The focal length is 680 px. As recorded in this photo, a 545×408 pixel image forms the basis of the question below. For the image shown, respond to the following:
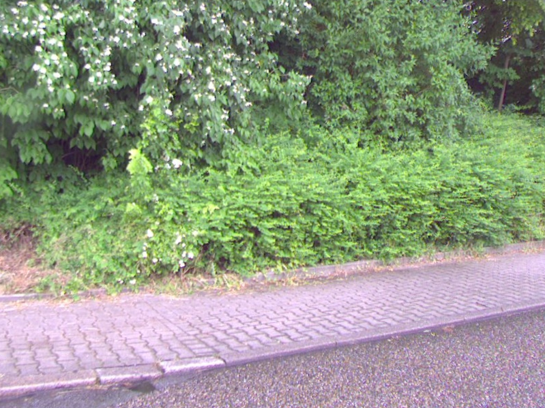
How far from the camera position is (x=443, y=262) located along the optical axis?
856cm

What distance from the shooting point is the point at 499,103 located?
14.0 meters

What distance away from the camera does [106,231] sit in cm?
672

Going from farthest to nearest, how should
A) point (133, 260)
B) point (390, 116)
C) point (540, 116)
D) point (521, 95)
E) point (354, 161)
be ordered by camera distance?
point (521, 95)
point (540, 116)
point (390, 116)
point (354, 161)
point (133, 260)

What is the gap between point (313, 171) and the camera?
7.99 m

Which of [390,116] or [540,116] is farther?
[540,116]

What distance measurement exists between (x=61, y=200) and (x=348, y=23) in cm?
434

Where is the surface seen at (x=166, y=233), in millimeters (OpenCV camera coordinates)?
(-1063, 281, 6690)

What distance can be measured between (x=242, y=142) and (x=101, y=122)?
1779 mm

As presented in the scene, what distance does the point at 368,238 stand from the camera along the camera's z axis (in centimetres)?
854

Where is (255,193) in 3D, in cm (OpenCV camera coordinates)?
(-19, -12, 730)

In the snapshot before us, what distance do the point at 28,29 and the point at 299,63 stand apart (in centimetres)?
450

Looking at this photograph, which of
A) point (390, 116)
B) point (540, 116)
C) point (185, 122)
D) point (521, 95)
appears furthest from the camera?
point (521, 95)

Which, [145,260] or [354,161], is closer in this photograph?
[145,260]

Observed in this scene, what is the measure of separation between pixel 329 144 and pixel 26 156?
4.07 meters

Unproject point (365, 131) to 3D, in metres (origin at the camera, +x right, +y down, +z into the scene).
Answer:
(1.24, -0.95, 9.21)

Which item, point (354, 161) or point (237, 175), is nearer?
point (237, 175)

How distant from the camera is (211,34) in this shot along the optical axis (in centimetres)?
889

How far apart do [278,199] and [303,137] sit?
5.67ft

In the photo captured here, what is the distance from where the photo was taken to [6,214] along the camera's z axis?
6894mm

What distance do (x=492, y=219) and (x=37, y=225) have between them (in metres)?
5.74

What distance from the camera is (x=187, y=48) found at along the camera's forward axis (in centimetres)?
669

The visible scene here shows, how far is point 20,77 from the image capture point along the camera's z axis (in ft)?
21.3
